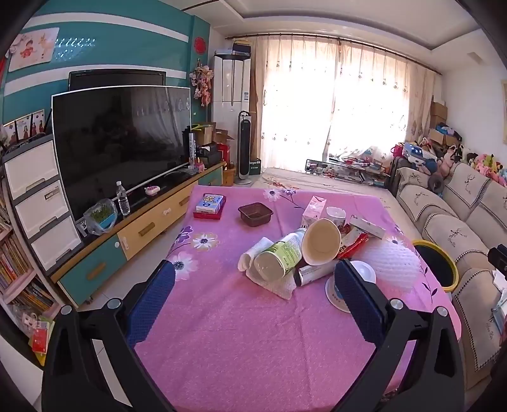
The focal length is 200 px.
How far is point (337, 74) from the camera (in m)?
2.144
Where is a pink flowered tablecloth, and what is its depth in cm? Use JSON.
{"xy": [241, 333], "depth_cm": 23.0}
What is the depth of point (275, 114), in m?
2.726
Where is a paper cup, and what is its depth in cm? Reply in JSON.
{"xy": [321, 242], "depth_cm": 31.1}
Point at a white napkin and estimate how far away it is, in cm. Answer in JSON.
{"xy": [272, 285], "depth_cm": 29.9}
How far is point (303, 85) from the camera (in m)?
2.398
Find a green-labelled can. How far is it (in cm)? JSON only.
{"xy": [279, 257], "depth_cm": 27.8}
